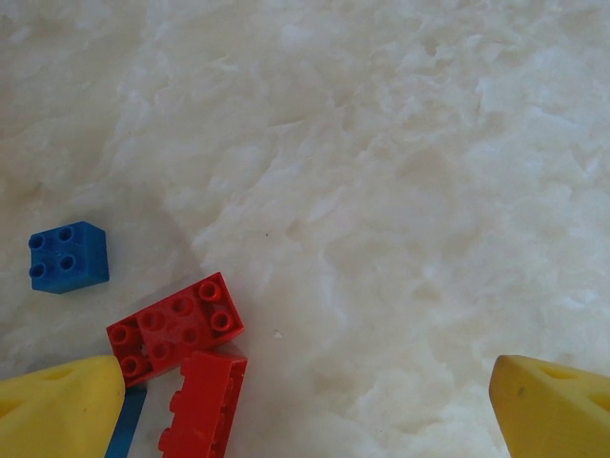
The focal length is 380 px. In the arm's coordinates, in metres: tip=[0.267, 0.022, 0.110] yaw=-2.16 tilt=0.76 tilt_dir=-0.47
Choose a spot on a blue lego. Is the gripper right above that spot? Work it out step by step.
Blue lego: pixel (69, 253)
Where the gripper would land: (328, 361)
Gap right in the picture ≈ -0.136 m
Gap up in the picture ≈ 0.056 m
Picture right, in the arm's axes = (cos(yaw), sin(yaw)) = (cos(-2.16), sin(-2.16)) = (-0.556, -0.831)
Picture up, in the arm's axes = (-sin(yaw), cos(yaw)) = (0.831, -0.556)
Move = gap right * picture right + gap up * picture up = -0.136 * (-0.556, -0.831) + 0.056 * (0.831, -0.556) = (0.122, 0.082) m
Goal = tip + move = (0.267, 0.022) + (0.122, 0.082) = (0.389, 0.104) m
Length of the move = sqrt(0.122^2 + 0.082^2) = 0.147 m
Lined up (within 0.02 m)? 0.147 >= 0.02, so no
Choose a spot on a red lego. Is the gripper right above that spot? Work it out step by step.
Red lego: pixel (204, 405)
Where the gripper would land: (328, 361)
Gap right in the picture ≈ -0.052 m
Gap up in the picture ≈ -0.016 m
Picture right, in the arm's axes = (cos(yaw), sin(yaw)) = (cos(-2.16), sin(-2.16)) = (-0.556, -0.831)
Picture up, in the arm's axes = (-sin(yaw), cos(yaw)) = (0.831, -0.556)
Move = gap right * picture right + gap up * picture up = -0.052 * (-0.556, -0.831) + (-0.016) * (0.831, -0.556) = (0.016, 0.052) m
Goal = tip + move = (0.267, 0.022) + (0.016, 0.052) = (0.283, 0.074) m
Length of the move = sqrt(0.016^2 + 0.052^2) = 0.054 m
Lined up (within 0.02 m)? 0.054 >= 0.02, so no
